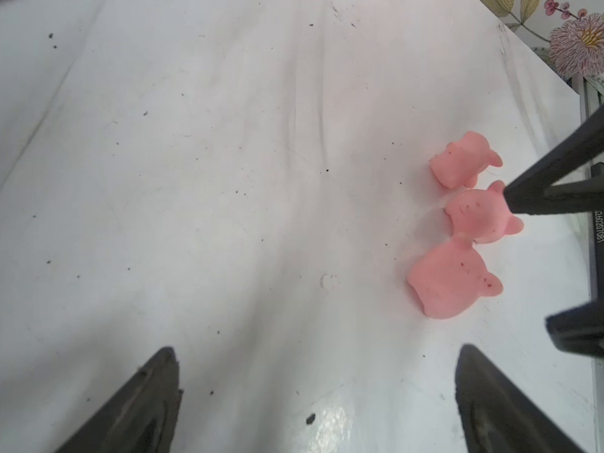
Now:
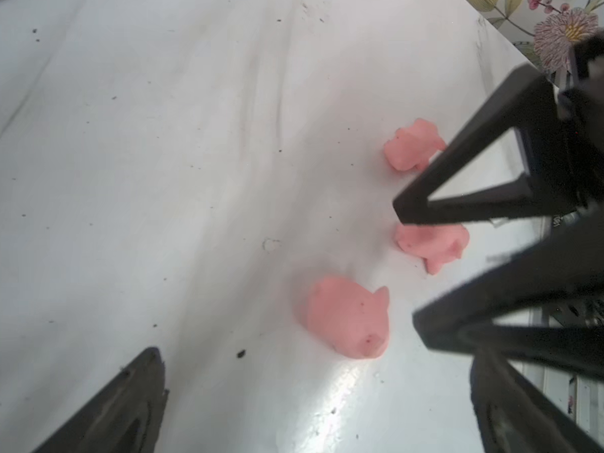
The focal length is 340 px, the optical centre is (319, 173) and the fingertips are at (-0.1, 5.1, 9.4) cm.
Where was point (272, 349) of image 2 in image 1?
[342, 409]
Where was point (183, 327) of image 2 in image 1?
[245, 392]
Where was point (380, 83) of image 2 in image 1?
[417, 93]
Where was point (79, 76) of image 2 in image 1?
[105, 88]
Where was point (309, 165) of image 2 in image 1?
[358, 185]
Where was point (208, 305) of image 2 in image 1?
[269, 361]
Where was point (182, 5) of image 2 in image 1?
[211, 7]
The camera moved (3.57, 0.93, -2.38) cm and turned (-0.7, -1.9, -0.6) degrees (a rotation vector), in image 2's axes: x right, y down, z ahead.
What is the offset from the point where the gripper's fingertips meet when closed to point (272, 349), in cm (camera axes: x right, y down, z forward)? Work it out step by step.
Match in image 1: (342, 409)
Lens distortion: small
Corrected for the turn = (342, 409) rotated by (0.7, 1.9, 0.6) degrees = (351, 404)
Shift in x = 351 - 272 = 79 px
Pixels from centre = 351 - 319 = 32 px
Depth = (focal length * move right - pixels from centre * move ahead) / shift = (340 * 3.57 - 32 * (-2.38)) / 79 = (1213.8 - (-76.16)) / 79 = 1289.96 / 79 = 16.3 cm
Right of the camera ≈ -2.3 cm
Down from the camera ≈ 7.9 cm
Offset = (right, down, depth) - fingertips = (-2.3, 7.9, 16.3) - (-0.1, 5.1, 9.4) = (-2.2, 2.8, 6.9) cm
Would the fingertips close on that exact spot? no
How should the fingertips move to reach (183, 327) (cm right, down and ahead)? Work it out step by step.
Match in image 1: (245, 392)
Lens distortion: small
Corrected for the turn = (245, 392) rotated by (0.7, 1.9, 0.6) degrees = (255, 384)
Shift in x = 255 - 183 = 72 px
Pixels from centre = 255 - 319 = -64 px
Depth = (focal length * move right - pixels from centre * move ahead) / shift = (340 * 3.57 - (-64) * (-2.38)) / 72 = (1213.8 - 152.32) / 72 = 1061.48 / 72 = 14.7 cm
Right of the camera ≈ -5.9 cm
Down from the camera ≈ 6.3 cm
Offset = (right, down, depth) - fingertips = (-5.9, 6.3, 14.7) - (-0.1, 5.1, 9.4) = (-5.8, 1.2, 5.3) cm
Would the fingertips close on that exact spot? no
